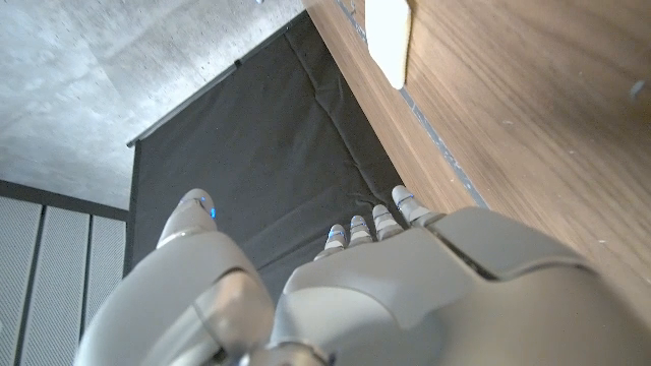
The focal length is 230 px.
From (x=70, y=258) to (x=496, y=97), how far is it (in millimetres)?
1468

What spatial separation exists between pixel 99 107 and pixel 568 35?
4.467ft

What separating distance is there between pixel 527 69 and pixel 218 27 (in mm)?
998

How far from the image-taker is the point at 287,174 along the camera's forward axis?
625 mm

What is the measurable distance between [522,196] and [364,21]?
0.300 m

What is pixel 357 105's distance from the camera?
0.629m

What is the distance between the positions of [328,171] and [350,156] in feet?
0.223

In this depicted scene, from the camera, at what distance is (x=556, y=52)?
0.372 feet

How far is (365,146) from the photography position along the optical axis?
579 mm

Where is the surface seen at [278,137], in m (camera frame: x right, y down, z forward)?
(-0.128, -0.143, 0.687)

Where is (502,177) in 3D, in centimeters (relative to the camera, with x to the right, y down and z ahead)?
(15.4, -0.9, 19.1)

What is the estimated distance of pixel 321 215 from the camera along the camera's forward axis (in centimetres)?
54.8

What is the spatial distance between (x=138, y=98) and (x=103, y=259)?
688 millimetres

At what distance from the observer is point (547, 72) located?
0.400 feet

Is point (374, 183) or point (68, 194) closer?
point (374, 183)

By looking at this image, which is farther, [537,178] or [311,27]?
[311,27]

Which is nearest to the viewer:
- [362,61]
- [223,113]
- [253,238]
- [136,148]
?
[362,61]

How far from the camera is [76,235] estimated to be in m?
1.014

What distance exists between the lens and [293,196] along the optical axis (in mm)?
593

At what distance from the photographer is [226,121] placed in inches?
31.56

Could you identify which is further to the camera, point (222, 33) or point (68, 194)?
point (68, 194)

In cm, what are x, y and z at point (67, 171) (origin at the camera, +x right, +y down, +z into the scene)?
(-126.2, -8.1, 113.0)

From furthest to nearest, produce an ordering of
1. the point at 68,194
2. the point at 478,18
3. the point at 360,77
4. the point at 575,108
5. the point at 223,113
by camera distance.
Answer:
1. the point at 68,194
2. the point at 223,113
3. the point at 360,77
4. the point at 478,18
5. the point at 575,108
